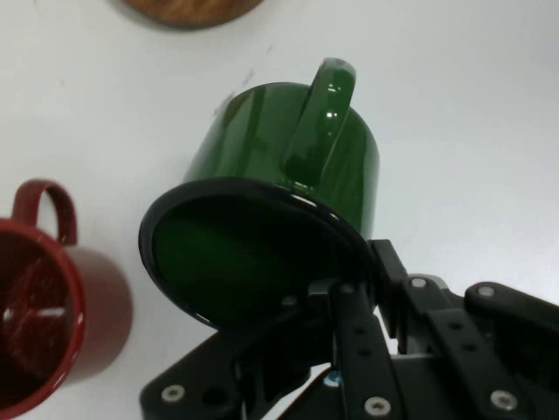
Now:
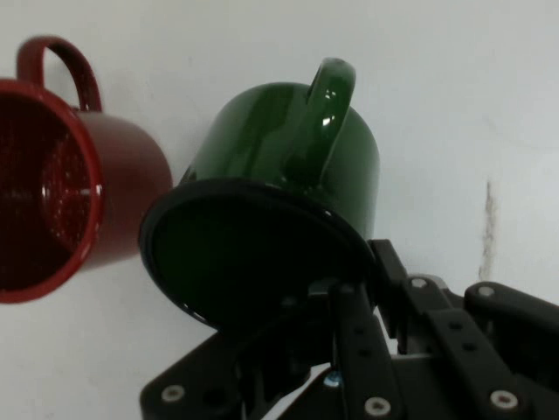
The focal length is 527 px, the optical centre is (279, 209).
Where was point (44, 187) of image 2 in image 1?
[8, 309]
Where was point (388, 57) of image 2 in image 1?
hidden
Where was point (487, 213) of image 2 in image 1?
hidden
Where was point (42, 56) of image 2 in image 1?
[39, 199]
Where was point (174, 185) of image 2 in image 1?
[134, 313]
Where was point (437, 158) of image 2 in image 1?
hidden
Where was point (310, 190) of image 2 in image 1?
moved
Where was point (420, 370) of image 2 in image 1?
on the gripper
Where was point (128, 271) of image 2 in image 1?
[78, 393]
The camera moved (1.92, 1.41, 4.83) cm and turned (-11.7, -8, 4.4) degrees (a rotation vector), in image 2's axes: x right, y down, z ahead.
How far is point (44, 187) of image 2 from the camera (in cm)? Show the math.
Match in image 1: (8, 309)
Lens distortion: small
Without the rotation = (8, 309) rotated by (11.7, 8, -4.4) degrees = (103, 214)
Parallax in x = 103 − 44 = 59 px
Pixels from centre = 103 − 279 = -176 px
Depth = (focal length × move right − pixels from centre × move ahead) / parallax = (527 × 1.92 − (-176) × 4.83) / 59 = (1011.84 − (-850.08)) / 59 = 1861.92 / 59 = 31.6 cm
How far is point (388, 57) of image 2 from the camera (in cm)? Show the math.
Match in image 1: hidden, so can't triangulate
Estimated depth ≈ 27.8 cm
